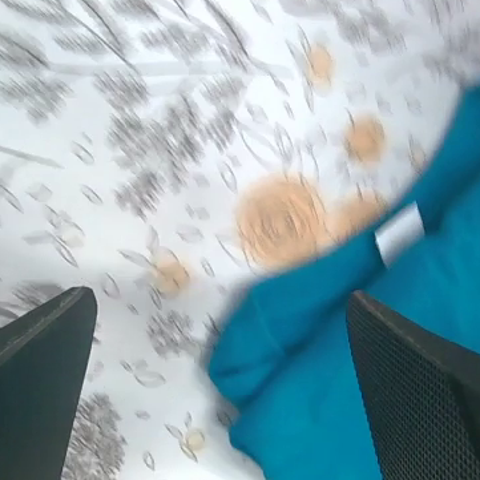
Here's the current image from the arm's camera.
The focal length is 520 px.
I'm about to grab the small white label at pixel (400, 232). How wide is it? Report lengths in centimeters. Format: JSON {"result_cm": 1.4}
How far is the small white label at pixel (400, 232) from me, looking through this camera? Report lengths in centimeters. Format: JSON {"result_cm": 22.6}
